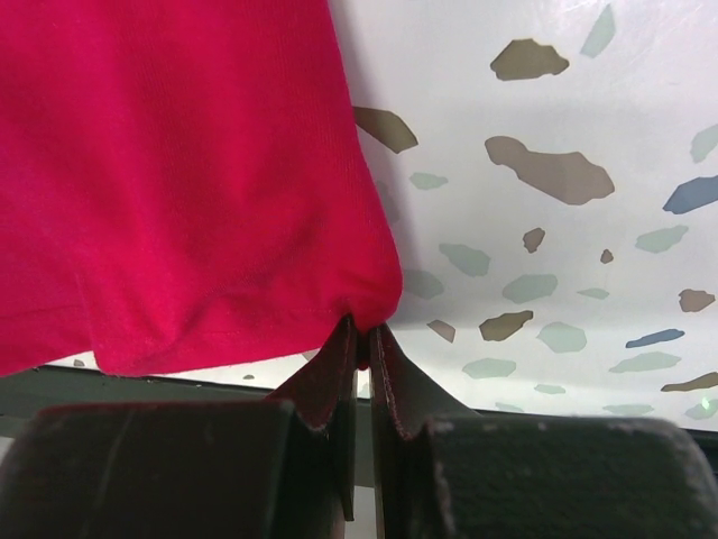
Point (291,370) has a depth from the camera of 19 cm.
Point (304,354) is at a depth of 17 cm.
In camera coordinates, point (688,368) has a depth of 15 cm.
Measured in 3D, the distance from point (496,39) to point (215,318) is 12 cm.
